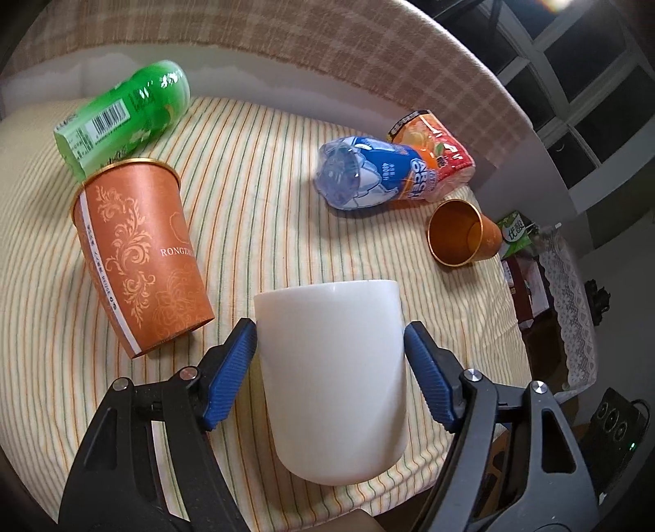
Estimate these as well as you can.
Q: nearer the camera? the spot at pixel column 218, row 303 or the white cup at column 334, row 377
A: the white cup at column 334, row 377
Q: Depth of the tall orange paper cup at column 139, row 254 from the viewer? No need to be exact.
A: 84 mm
Q: Hey, which is nearer the camera, the blue bottle at column 369, row 176 or the orange packet at column 438, row 152?
A: the blue bottle
Q: How far is the striped tablecloth at column 262, row 197 beyond the spot at pixel column 244, row 366 as seen from the camera? No need to be exact.
A: 101 mm
Q: For this photo, is the small copper cup at column 461, row 233 or the spot at pixel column 441, row 435 closer to the camera?
A: the spot at pixel column 441, row 435
Q: Between the spot at pixel column 277, row 239 and the spot at pixel column 437, row 85, how much farther out is the latter? No need to be exact.
A: 68 mm
